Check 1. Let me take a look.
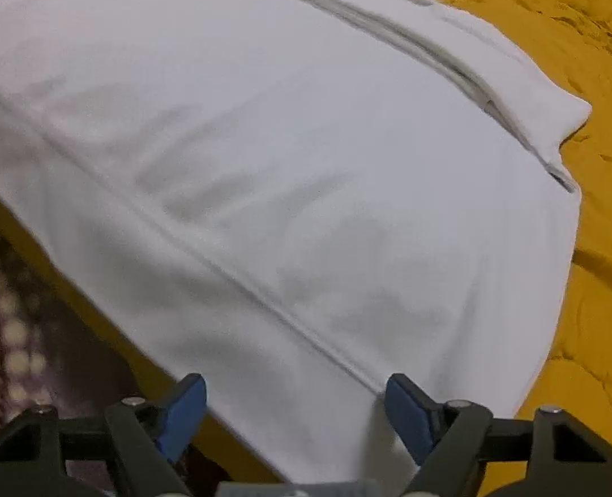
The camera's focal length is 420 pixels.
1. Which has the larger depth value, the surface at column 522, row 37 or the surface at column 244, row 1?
surface at column 522, row 37
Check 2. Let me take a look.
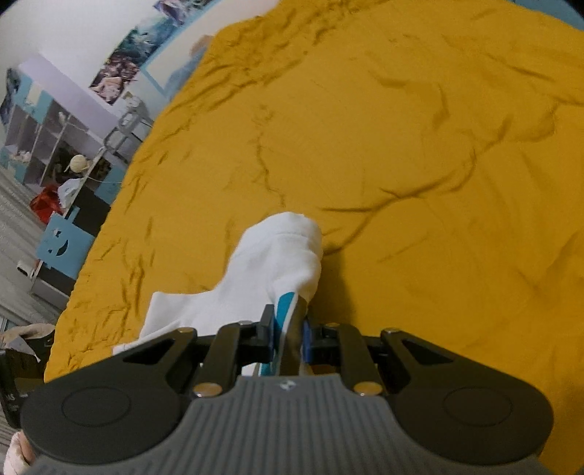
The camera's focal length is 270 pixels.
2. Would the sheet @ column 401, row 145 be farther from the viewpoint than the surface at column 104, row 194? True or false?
False
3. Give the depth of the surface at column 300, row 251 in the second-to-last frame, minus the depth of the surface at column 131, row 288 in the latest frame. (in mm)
-256
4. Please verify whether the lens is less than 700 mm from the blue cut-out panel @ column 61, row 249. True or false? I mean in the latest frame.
False
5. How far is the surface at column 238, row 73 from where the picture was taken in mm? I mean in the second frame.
1007
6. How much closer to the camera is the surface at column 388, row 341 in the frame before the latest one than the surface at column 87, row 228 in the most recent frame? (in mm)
1774
